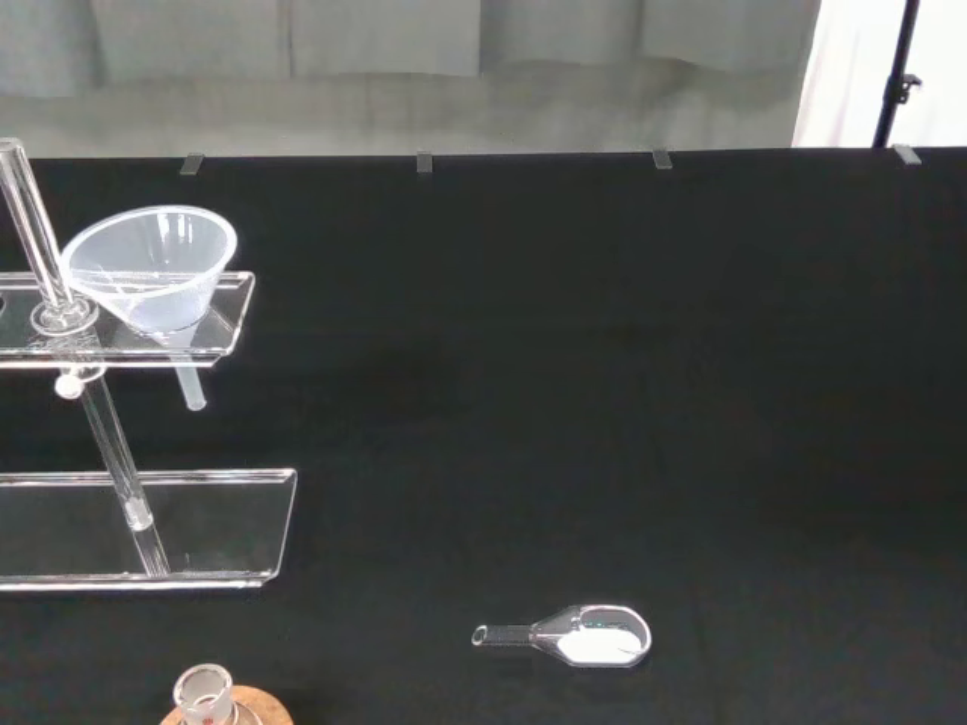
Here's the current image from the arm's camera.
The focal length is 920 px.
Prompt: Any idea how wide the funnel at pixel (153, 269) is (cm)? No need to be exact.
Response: Something like 8cm.

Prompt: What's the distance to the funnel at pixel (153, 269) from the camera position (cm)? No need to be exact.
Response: About 52cm from the camera.

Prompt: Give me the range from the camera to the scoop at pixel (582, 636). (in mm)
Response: That's 560mm.

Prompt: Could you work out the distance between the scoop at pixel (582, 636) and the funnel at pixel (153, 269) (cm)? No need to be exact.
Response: It comes to 33cm.

